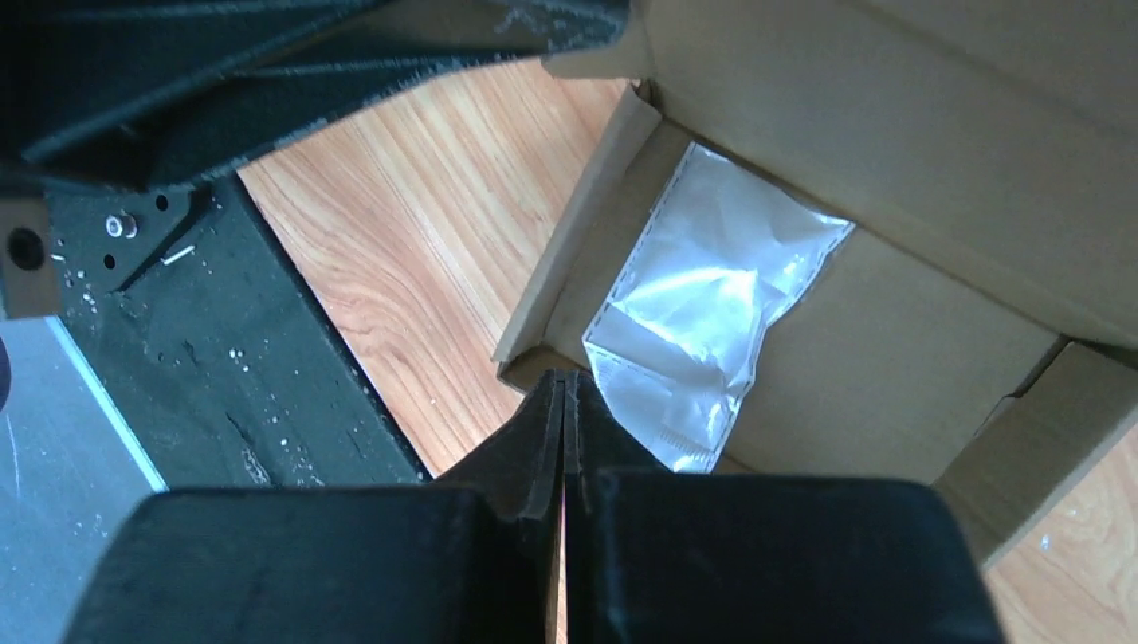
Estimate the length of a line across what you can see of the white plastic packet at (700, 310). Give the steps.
Actual size ≈ 4.3 cm
Edge pixels: (624, 265), (758, 344)
Apparent size = sqrt((758 - 624)^2 + (344 - 265)^2) = 156 px
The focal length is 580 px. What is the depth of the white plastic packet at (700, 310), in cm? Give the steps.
Distance from the camera = focal length * actual size / apparent size = 580 * 4.3 / 156 = 16.0 cm
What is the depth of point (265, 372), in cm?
22.7
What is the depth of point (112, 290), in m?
0.236
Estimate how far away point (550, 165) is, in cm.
17.9
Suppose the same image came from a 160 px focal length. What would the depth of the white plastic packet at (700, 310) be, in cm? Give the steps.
Distance from the camera = focal length * actual size / apparent size = 160 * 4.3 / 156 = 4.4 cm
